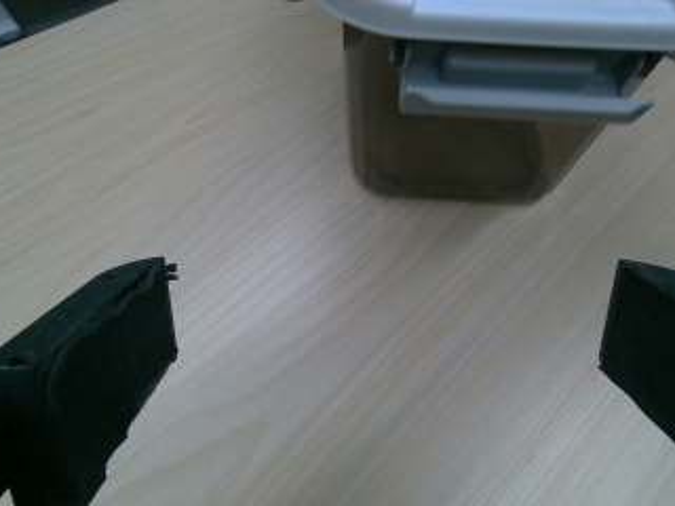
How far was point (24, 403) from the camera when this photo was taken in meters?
0.06

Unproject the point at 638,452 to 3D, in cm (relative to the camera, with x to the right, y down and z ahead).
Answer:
(13.6, 9.1, 20.3)

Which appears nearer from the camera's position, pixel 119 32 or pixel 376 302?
pixel 376 302

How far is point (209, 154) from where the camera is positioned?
0.30 m

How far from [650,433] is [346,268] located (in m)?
0.17

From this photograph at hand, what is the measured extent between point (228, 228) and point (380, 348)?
11.2cm

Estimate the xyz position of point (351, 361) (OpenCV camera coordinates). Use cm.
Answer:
(0.7, 5.3, 22.6)

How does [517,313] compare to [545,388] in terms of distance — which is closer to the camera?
[545,388]

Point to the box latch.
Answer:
[519,89]

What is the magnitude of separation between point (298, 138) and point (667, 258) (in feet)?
0.77

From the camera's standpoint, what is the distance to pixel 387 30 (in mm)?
163

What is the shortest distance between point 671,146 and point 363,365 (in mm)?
264

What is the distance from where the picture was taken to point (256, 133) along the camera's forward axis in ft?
1.02

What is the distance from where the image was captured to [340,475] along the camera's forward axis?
19.9cm

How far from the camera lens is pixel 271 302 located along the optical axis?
0.24m

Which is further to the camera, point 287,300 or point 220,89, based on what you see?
point 220,89

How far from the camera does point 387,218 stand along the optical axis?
0.892 feet

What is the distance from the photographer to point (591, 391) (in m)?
0.22
